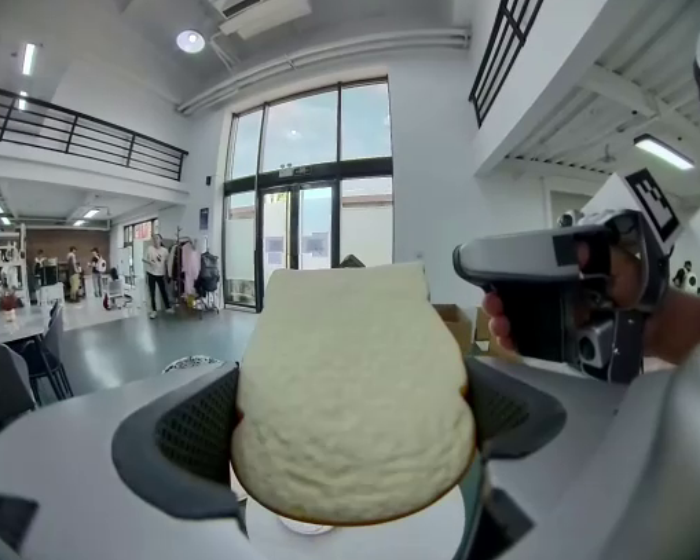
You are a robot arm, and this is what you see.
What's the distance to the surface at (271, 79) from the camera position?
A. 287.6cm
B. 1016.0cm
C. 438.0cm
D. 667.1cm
A
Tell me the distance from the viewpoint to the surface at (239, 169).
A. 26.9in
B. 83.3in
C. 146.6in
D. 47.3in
C
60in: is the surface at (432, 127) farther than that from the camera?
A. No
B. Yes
B
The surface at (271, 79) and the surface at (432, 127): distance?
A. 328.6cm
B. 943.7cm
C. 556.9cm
A
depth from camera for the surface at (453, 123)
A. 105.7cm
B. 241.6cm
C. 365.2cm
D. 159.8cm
B
